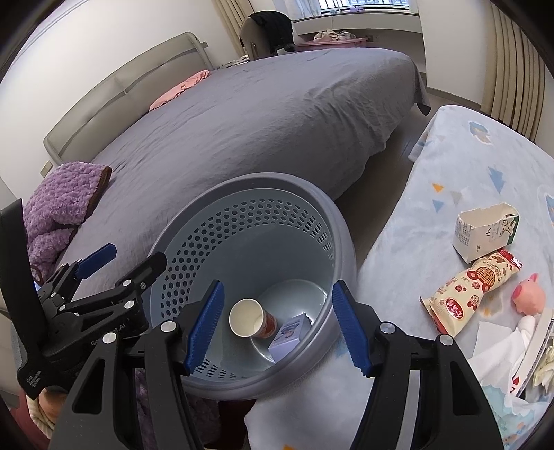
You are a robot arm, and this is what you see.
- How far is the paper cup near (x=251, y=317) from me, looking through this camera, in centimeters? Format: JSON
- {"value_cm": 35.9}
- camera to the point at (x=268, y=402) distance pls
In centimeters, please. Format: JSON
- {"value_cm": 13.5}
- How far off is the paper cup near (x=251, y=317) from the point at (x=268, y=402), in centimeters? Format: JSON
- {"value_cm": 22.8}
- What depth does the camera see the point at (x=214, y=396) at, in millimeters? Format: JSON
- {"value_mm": 130}
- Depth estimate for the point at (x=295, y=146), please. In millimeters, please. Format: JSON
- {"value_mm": 390}
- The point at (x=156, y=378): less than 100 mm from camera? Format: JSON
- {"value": true}
